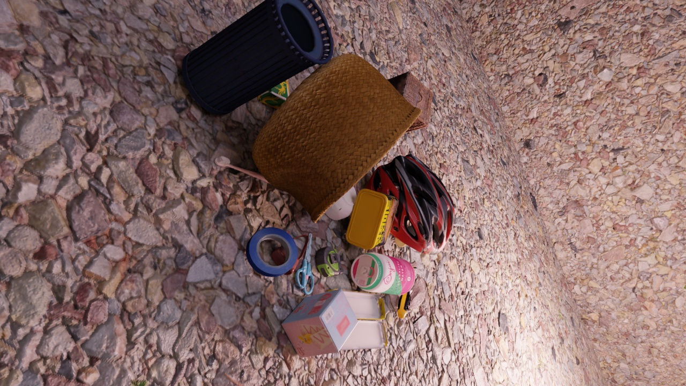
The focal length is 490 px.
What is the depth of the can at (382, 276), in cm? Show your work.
Edge pixels: (350, 270), (415, 277)
True span across the line of sight ~ 15.3 cm
Apparent span = sqrt((415 - 350)**2 + (277 - 270)**2) = 65 px
Distance = focal length * true span / apparent span = 490 * 15.3 / 65 = 115.3 cm
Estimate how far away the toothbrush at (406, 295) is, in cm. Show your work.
Edge pixels: (413, 268), (403, 318)
True span across the line of sight ~ 13.4 cm
Apparent span = sqrt((413 - 403)**2 + (318 - 268)**2) = 51 px
Distance = focal length * true span / apparent span = 490 * 13.4 / 51 = 128.7 cm
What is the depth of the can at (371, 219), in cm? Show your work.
Edge pixels: (379, 192), (362, 248)
True span across the line of sight ~ 13.8 cm
Apparent span = sqrt((379 - 362)**2 + (248 - 192)**2) = 59 px
Distance = focal length * true span / apparent span = 490 * 13.8 / 59 = 114.6 cm
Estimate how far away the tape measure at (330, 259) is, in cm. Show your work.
Edge pixels: (328, 246), (328, 277)
True span across the line of sight ~ 6.5 cm
Apparent span = 277 - 246 = 31 px
Distance = focal length * true span / apparent span = 490 * 6.5 / 31 = 102.7 cm
